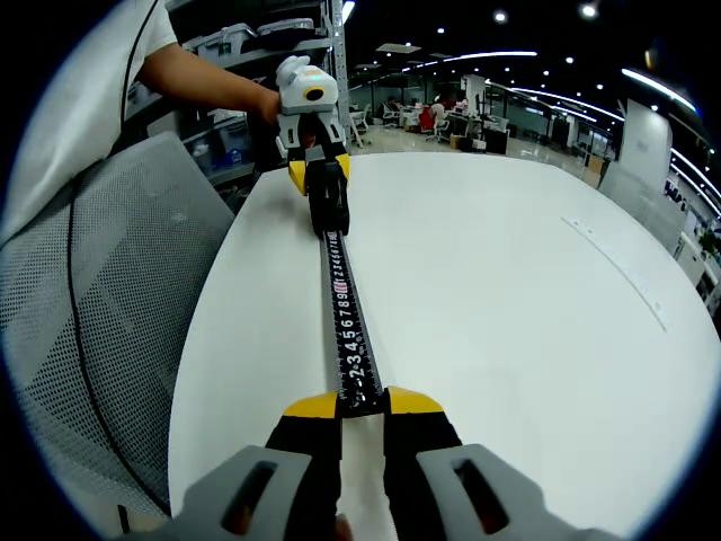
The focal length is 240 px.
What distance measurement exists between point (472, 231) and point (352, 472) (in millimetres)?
286

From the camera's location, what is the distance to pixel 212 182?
90.7cm

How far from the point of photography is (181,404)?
0.13m

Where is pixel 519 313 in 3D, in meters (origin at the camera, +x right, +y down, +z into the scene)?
(0.138, 0.031, 0.179)

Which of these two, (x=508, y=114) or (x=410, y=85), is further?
(x=410, y=85)

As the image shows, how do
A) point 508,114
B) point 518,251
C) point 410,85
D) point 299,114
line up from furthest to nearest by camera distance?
point 410,85 > point 508,114 > point 299,114 > point 518,251

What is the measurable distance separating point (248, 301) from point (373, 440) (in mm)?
165

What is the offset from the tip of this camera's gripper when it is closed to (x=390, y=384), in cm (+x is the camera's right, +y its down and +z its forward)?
(1.3, 0.8, 2.1)

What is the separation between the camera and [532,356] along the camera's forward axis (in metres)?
0.15

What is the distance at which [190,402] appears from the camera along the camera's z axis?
0.423ft

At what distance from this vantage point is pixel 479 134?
3541 millimetres

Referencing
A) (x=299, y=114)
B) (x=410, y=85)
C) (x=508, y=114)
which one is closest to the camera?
(x=299, y=114)

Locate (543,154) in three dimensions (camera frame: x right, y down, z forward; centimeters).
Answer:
(386.9, -268.9, 353.9)

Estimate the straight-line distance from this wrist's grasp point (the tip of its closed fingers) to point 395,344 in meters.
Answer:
0.05

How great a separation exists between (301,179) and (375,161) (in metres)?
0.33

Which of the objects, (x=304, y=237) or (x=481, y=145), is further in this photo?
(x=481, y=145)

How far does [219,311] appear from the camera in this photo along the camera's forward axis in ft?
0.66

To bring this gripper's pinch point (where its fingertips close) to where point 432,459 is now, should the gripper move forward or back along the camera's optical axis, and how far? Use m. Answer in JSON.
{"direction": "back", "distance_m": 0.074}

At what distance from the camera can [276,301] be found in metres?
0.21

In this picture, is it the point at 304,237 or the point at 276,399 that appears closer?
the point at 276,399

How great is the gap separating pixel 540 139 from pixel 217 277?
6481 millimetres

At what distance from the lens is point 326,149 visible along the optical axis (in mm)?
298

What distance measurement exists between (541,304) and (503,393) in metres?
0.11

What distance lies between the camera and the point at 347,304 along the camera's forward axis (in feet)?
0.56

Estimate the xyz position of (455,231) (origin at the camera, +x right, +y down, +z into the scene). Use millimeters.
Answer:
(115, -60, 281)

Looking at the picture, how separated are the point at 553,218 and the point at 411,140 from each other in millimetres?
4582

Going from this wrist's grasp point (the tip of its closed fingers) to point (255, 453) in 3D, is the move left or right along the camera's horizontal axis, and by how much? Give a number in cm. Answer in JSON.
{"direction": "left", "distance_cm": 3.7}
